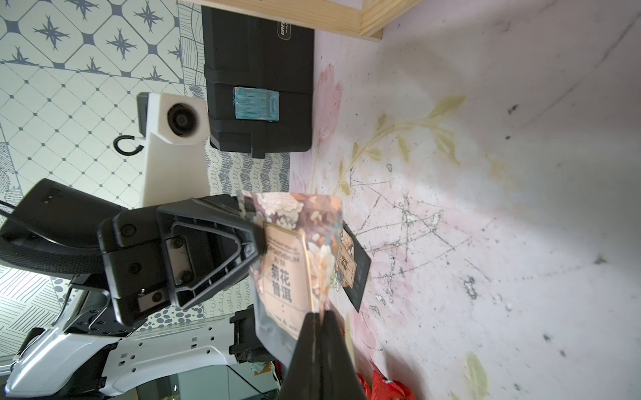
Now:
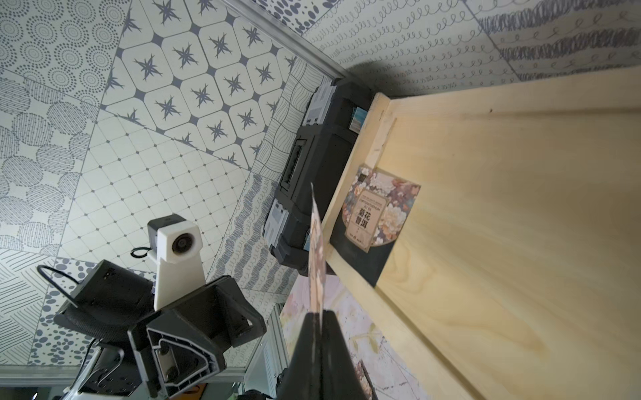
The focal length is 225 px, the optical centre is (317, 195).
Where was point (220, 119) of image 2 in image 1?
[117, 27]
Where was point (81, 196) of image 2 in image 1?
[22, 167]
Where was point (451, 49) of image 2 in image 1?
out of view
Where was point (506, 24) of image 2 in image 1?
out of view
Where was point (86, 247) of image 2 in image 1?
hidden
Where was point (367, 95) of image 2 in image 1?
out of view
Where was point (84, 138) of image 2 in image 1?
out of view
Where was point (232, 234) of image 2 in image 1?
hidden
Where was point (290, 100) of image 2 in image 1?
out of view
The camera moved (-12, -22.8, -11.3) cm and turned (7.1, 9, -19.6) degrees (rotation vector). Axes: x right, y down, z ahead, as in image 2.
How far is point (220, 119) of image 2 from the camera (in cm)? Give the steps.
Match in image 1: (117, 27)
Lens distortion: small, but non-square pixels can throw off triangulation
Estimated depth: about 56.6 cm
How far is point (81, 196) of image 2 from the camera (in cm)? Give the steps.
Match in image 1: (22, 167)
Lens distortion: small
With the camera's turn undone = (22, 167) rotated by (-7.1, -9, 19.6) degrees = (-52, 66)
Parallax in x = -52 - 81 = -133 px
Pixels from centre = -52 - 317 = -369 px
Depth = (focal length * move right - pixels from centre * move ahead) / parallax = (225 * (-12) - (-369) * (-11.3)) / (-133) = (-2700 - 4169.7) / (-133) = -6869.7 / (-133) = 51.7 cm
